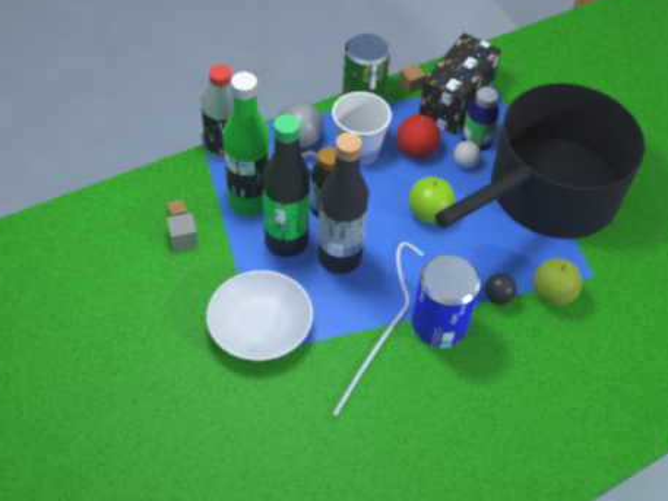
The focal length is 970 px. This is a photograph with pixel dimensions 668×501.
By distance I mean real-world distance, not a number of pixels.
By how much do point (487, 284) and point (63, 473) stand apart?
0.56 meters

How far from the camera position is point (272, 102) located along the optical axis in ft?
8.32

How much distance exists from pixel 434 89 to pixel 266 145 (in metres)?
0.30

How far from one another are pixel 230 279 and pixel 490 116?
445 mm

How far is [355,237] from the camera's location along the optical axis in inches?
48.92

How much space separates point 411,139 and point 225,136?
28.5 centimetres

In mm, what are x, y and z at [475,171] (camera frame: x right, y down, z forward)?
(210, -117, 1418)

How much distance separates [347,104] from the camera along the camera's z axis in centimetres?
139.5

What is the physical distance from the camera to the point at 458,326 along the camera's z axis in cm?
120.0

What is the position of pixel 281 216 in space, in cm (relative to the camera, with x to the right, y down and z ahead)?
(-6.7, -4.3, 124.2)

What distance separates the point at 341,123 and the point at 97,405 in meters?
0.52

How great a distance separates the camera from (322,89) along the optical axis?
2.57m

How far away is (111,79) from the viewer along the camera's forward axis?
2.56 m

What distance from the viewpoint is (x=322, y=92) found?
8.420 feet

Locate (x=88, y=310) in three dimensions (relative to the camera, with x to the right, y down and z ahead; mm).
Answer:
(-310, 75, 1256)

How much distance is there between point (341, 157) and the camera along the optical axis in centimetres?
113.4

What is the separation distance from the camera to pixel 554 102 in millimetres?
1400
